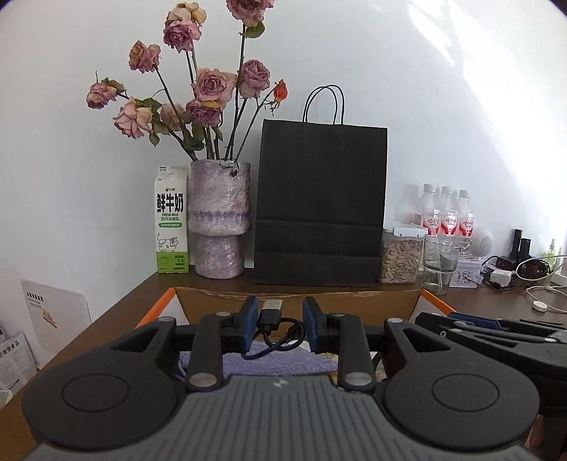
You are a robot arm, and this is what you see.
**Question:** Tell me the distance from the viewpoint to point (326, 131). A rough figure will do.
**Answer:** approx. 49cm

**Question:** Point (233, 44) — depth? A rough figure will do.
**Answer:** approx. 52cm

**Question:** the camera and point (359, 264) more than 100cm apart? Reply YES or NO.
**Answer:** NO

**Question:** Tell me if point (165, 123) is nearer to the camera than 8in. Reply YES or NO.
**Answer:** NO

